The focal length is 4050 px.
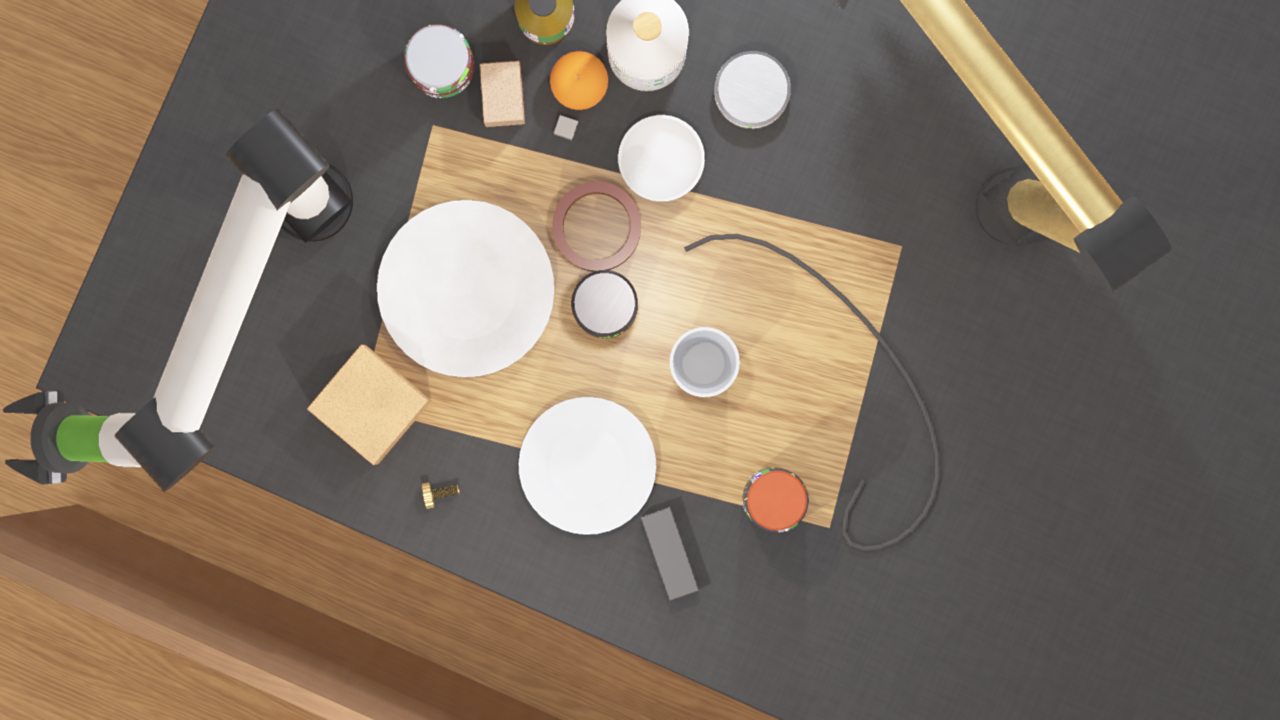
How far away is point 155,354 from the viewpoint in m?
4.570

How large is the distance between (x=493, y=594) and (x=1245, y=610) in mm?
1279

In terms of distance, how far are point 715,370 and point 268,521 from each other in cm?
111.9

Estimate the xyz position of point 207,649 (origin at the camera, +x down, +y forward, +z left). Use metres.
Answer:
(0.314, 4.397, 0.469)

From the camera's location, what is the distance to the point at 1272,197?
4.573 meters

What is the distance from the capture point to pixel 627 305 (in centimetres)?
446.0

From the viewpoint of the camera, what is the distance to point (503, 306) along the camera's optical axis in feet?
14.981

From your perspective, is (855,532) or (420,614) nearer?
(855,532)

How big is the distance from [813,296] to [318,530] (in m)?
1.159

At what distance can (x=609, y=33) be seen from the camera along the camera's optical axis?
4.336 metres

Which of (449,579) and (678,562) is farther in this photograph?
(449,579)

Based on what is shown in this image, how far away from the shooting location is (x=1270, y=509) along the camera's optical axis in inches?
179.86

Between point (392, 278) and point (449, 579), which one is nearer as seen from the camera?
point (392, 278)

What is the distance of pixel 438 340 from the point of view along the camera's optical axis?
4.562 meters

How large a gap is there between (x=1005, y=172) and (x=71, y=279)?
1525 mm

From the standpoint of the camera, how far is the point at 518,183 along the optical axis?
4.572 meters

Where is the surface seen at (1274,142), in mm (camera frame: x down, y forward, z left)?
(-246, 4574, -716)
